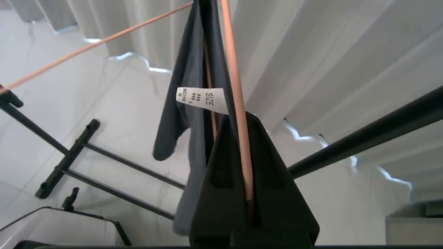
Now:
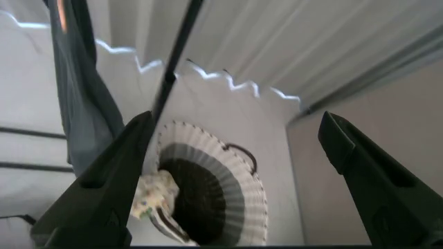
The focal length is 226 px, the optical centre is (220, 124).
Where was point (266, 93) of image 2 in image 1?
[367, 169]
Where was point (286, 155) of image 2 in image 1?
out of view
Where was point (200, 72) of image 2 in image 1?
[292, 133]
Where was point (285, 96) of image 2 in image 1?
[391, 177]
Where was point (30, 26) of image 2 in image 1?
[156, 70]
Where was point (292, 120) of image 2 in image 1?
[396, 212]
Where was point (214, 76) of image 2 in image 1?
[307, 139]
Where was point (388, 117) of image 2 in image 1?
out of view
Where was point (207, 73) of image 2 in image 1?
[300, 135]
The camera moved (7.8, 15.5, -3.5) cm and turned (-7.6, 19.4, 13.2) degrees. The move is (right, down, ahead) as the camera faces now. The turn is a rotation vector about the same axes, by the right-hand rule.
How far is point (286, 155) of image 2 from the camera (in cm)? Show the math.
In image 1: out of view, so can't triangulate
Depth ≈ 151.4 cm
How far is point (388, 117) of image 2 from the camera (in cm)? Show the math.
In image 1: out of view, so can't triangulate
Depth ≈ 106.2 cm
